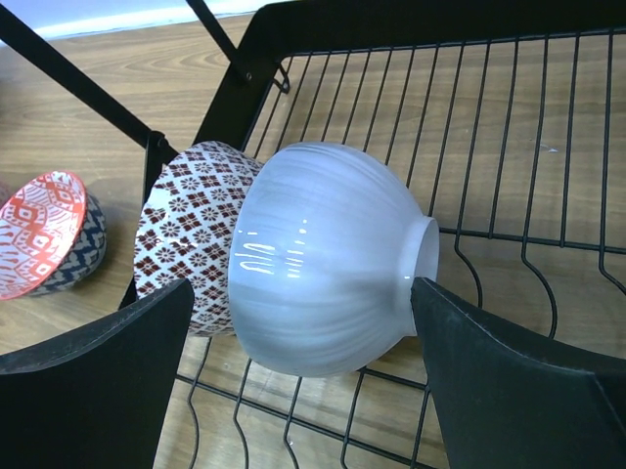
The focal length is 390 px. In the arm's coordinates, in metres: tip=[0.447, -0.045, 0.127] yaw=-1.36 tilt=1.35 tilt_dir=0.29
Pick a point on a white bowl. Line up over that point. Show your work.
White bowl: at (334, 239)
Going straight down, the gripper lands at: (299, 287)
Gap right in the picture ≈ 0.016 m
Gap up in the picture ≈ 0.014 m
Picture right, in the arm's axes = (cos(yaw), sin(yaw)) = (cos(-1.36), sin(-1.36)) = (0.209, -0.978)
Picture up, in the arm's axes = (-sin(yaw), cos(yaw)) = (0.978, 0.209)
Move = gap right × picture right + gap up × picture up = 0.016 × (0.209, -0.978) + 0.014 × (0.978, 0.209) = (0.017, -0.013) m
Goal = tip + move = (0.447, -0.045) + (0.017, -0.013) = (0.464, -0.058) m
Distance to move = √(0.017² + (-0.013)²) = 0.021 m
Lined up to begin with (within 0.02 m)? 0.021 ≥ 0.02, so no
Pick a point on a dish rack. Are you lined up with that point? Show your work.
Dish rack: at (373, 75)
Going straight down, the gripper lands at: (299, 287)
Gap right in the picture ≈ 0.024 m
Gap up in the picture ≈ 0.216 m
Picture right, in the arm's axes = (cos(yaw), sin(yaw)) = (cos(-1.36), sin(-1.36)) = (0.209, -0.978)
Picture up, in the arm's axes = (-sin(yaw), cos(yaw)) = (0.978, 0.209)
Move = gap right × picture right + gap up × picture up = 0.024 × (0.209, -0.978) + 0.216 × (0.978, 0.209) = (0.216, 0.022) m
Goal = tip + move = (0.447, -0.045) + (0.216, 0.022) = (0.663, -0.023) m
Distance to move = √(0.216² + 0.022²) = 0.217 m
Lined up (within 0.02 m)? 0.217 ≥ 0.02, so no
